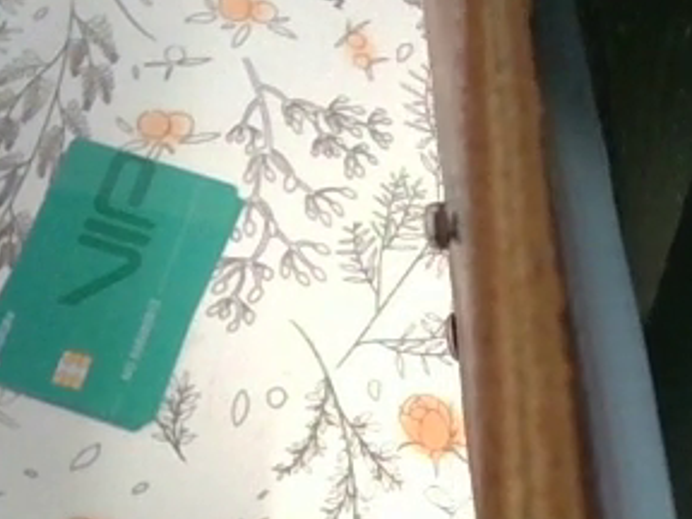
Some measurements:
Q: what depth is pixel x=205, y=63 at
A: approximately 380 mm
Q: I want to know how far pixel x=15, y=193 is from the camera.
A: approximately 349 mm
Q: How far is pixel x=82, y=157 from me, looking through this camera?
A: approximately 357 mm
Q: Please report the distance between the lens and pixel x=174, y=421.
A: approximately 321 mm
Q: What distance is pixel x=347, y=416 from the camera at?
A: approximately 329 mm
